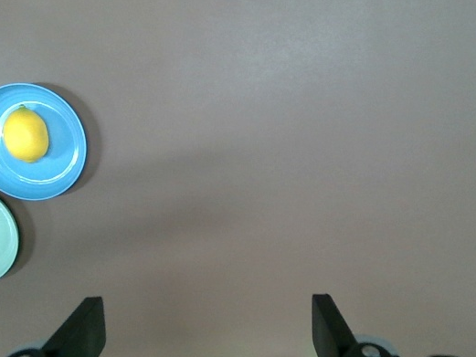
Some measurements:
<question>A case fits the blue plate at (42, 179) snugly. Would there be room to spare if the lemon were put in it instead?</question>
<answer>yes</answer>
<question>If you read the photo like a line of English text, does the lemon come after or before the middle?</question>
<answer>before</answer>
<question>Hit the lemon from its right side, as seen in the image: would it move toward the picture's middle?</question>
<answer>no</answer>
